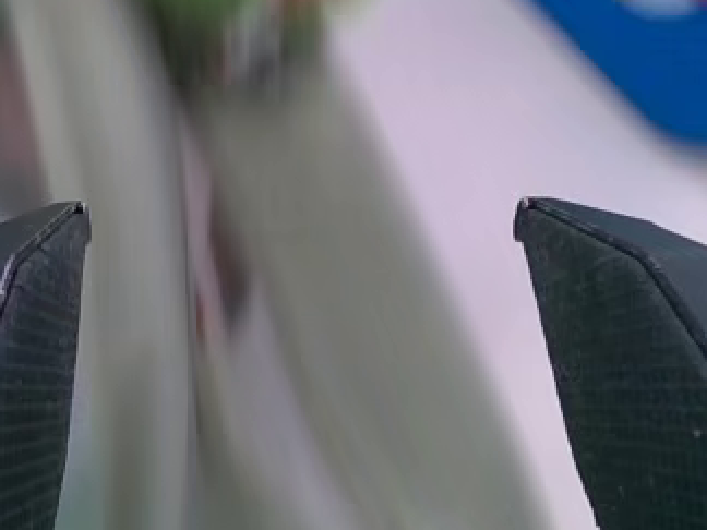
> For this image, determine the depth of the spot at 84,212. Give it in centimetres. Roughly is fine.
10 cm
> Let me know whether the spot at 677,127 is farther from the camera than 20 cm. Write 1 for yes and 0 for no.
1
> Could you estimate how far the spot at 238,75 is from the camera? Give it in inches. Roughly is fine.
7 in
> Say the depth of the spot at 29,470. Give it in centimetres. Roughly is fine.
7 cm
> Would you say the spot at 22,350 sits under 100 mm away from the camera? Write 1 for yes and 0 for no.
1
